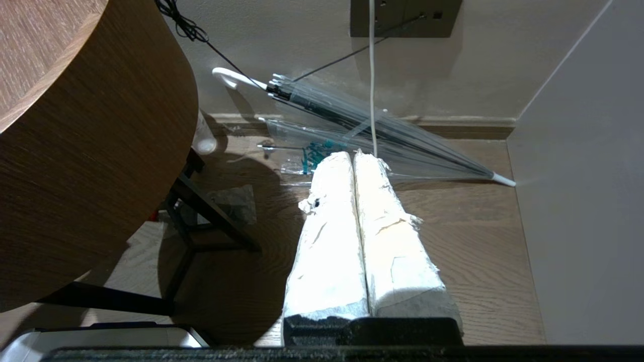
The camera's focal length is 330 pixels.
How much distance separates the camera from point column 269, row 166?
82.3 centimetres
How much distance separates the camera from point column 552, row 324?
61.8 centimetres
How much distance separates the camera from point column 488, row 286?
70.1 centimetres
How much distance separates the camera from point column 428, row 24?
53.9 centimetres
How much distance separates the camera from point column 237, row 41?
60.9 centimetres
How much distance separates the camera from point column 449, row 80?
66.0 centimetres
